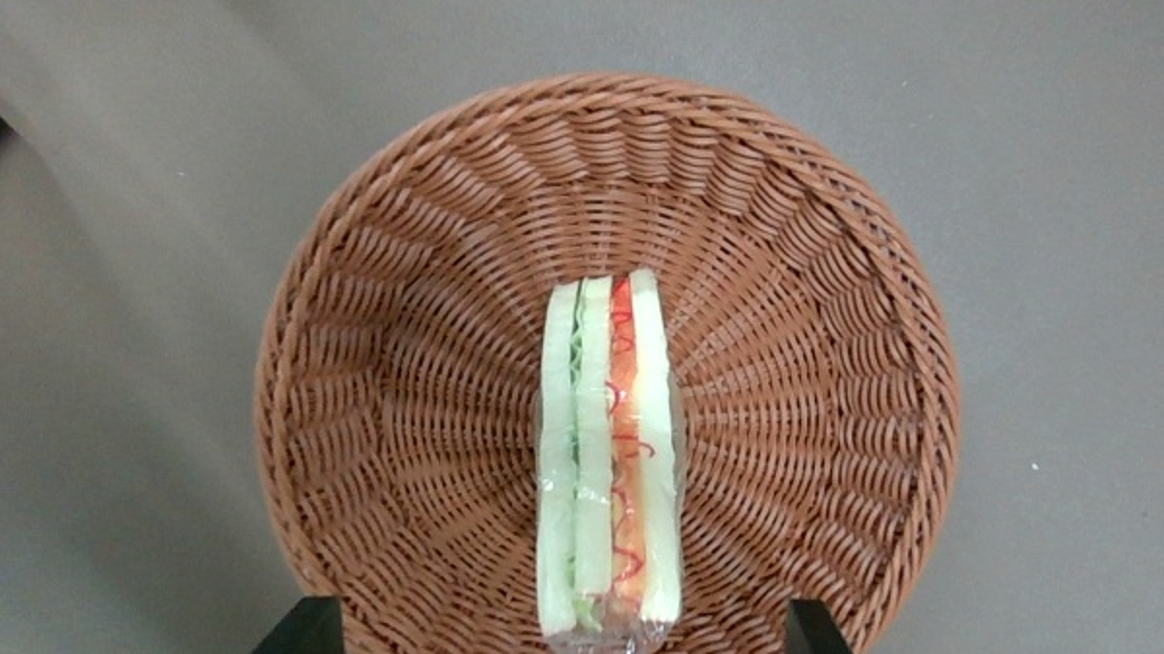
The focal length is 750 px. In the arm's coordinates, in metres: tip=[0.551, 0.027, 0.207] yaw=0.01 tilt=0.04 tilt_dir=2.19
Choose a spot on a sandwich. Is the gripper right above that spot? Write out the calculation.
Sandwich: at (608, 476)
Going straight down, the gripper lands at: (596, 480)
Offset right in the picture ≈ 0.004 m
Offset up in the picture ≈ 0.000 m
Picture right, in the arm's axes = (cos(yaw), sin(yaw)) = (cos(0.01), sin(0.01)) = (1.000, 0.010)
Picture up, in the arm's axes = (-sin(yaw), cos(yaw)) = (-0.010, 1.000)
Move = offset right × picture right + offset up × picture up = 0.004 × (1.000, 0.010) + 0.000 × (-0.010, 1.000) = (0.004, 0.000) m
New position = tip + move = (0.551, 0.027) + (0.004, 0.000) = (0.555, 0.027) m
Distance to move = √(0.004² + 0.000²) = 0.004 m
Lined up (within 0.02 m)? 0.004 < 0.02, so yes
